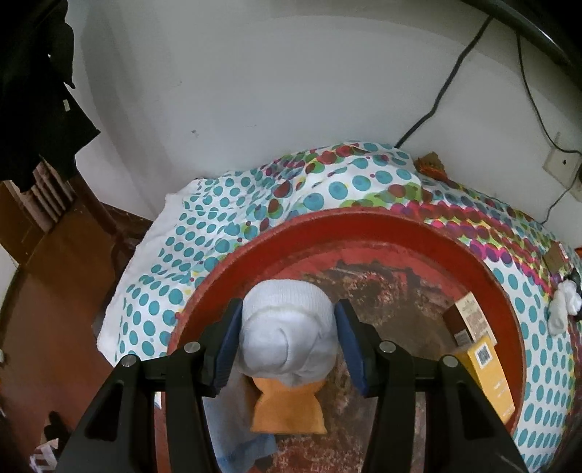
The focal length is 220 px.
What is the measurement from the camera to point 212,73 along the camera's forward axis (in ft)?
1.05

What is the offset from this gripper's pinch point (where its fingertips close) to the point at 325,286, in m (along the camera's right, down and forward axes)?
(0.034, 0.003, 0.079)

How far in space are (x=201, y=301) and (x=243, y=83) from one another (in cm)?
37.9

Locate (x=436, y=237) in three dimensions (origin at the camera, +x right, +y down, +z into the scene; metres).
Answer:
(0.154, -0.011, 0.200)

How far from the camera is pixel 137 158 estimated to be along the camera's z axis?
619 mm

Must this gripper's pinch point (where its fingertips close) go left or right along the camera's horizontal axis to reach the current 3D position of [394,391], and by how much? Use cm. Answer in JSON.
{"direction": "right", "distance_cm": 3.1}

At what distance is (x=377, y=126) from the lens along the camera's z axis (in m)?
0.31

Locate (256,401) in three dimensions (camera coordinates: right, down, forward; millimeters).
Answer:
(-23, 108, 129)

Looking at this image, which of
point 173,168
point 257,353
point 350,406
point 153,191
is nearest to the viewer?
point 257,353

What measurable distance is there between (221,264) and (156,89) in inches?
20.27

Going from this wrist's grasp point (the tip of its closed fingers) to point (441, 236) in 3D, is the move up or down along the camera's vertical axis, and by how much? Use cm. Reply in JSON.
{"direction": "up", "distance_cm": 4.6}

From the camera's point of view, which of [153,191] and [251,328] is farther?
[153,191]

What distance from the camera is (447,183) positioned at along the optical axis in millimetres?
302

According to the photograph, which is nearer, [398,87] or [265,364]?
[265,364]

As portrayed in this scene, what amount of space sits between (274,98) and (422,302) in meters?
0.39

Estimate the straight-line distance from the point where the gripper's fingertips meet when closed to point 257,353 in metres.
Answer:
0.05

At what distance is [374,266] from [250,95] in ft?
1.19

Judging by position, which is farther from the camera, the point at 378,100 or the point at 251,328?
the point at 378,100

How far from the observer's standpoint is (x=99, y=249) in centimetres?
103.3

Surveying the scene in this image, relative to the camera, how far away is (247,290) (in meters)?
0.21

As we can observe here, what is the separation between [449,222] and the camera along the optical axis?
0.829ft

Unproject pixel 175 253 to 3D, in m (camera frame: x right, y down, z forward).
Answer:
(-0.238, 0.014, 0.422)

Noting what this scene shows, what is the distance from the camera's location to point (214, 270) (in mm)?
182

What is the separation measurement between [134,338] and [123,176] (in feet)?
2.69

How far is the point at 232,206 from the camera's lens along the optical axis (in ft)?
1.53

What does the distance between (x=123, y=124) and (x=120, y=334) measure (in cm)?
64.4

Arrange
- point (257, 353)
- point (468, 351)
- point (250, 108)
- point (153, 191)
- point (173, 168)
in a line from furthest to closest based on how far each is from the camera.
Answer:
point (153, 191), point (173, 168), point (250, 108), point (468, 351), point (257, 353)
